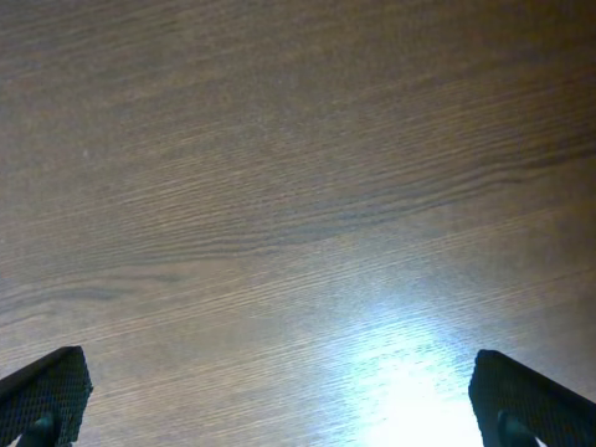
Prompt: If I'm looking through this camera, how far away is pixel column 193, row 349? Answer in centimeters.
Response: 30.7cm.

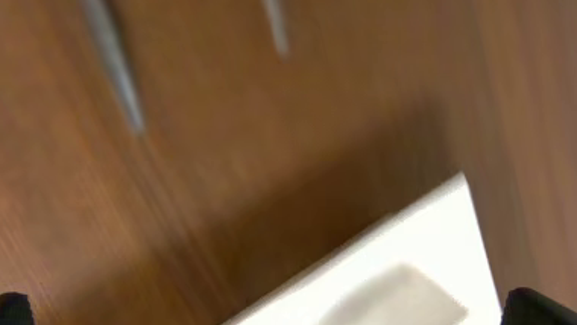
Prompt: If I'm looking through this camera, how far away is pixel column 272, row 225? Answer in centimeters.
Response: 30.5cm.

